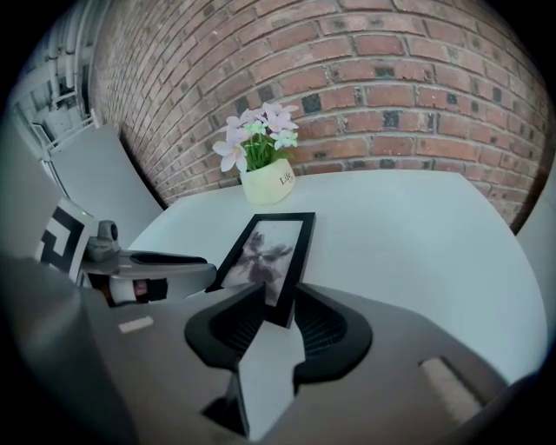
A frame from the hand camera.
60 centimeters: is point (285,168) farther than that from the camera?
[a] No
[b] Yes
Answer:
a
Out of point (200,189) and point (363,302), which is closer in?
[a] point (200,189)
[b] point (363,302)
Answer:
b
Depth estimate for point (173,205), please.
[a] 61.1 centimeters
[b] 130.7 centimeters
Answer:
a
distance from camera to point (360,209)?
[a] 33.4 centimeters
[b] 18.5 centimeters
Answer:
b
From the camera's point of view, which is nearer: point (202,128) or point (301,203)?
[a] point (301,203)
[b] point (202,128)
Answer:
a
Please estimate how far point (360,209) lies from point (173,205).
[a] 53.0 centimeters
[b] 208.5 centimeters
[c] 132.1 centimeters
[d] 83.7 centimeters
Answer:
d
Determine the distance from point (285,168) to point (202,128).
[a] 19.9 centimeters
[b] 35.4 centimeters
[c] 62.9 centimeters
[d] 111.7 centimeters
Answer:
b
